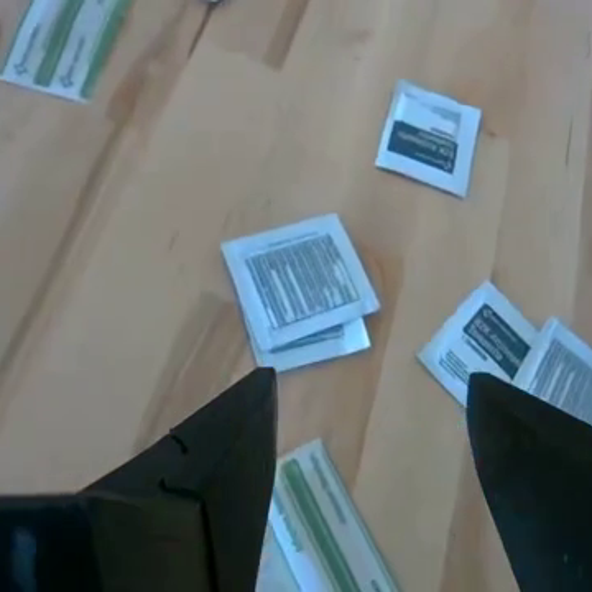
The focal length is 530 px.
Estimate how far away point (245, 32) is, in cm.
27.5
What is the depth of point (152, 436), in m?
0.202
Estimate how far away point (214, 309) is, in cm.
22.4
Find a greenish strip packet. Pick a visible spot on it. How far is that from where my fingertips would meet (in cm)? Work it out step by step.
Where the fingertips would meet: pixel (379, 393), depth ≈ 11.0 cm
Greenish strip packet: pixel (323, 525), depth ≈ 20.6 cm
Forward = object depth − fingertip depth = 20.6 − 11.0 = 9.6 cm
Right of the fingertips ≈ -1.3 cm
Down from the fingertips ≈ 6.8 cm
Straight-line distance = √(forward² + right² + down²) = √(9.6² + (-1.3)² + 6.8²) = 11.8 cm
